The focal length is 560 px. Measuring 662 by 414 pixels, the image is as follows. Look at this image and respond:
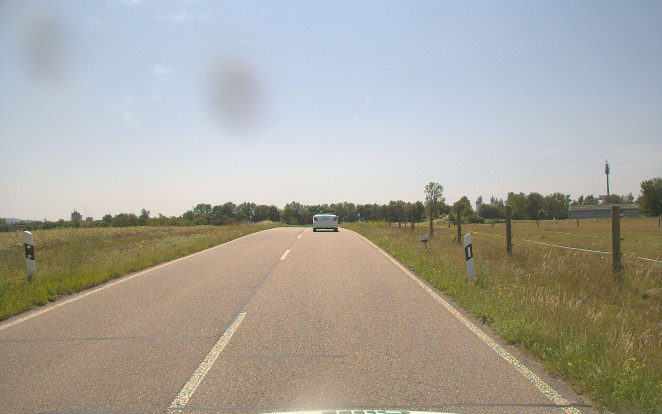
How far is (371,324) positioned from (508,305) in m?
1.87

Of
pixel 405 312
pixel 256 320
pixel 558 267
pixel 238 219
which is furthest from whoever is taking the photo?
pixel 238 219

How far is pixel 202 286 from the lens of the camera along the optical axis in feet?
34.1

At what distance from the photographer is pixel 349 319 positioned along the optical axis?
736cm

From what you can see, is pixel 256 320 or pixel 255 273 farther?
pixel 255 273

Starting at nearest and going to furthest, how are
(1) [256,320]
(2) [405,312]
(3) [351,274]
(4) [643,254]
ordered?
(1) [256,320], (2) [405,312], (3) [351,274], (4) [643,254]

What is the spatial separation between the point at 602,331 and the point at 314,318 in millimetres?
3526

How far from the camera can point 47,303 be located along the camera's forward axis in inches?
343

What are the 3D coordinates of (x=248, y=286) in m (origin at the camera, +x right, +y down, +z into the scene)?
(-1.61, 1.45, 10.20)

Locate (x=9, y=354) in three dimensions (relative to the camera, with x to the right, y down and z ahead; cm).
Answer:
(-338, 148, 576)

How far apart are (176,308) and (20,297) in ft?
7.95

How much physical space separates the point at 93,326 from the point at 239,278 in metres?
4.51

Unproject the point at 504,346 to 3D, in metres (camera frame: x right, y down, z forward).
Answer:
(1.81, 1.48, 6.02)

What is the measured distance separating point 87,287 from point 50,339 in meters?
4.32

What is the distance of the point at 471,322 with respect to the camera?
288 inches

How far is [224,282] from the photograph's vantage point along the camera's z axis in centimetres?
1086

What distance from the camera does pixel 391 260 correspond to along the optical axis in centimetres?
1522

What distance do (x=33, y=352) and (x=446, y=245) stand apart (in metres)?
13.6

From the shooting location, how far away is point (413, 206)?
95.8 ft

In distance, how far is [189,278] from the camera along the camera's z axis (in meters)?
11.6

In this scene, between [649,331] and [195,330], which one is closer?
[649,331]

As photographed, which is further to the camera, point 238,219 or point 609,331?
point 238,219

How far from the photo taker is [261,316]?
7531 millimetres
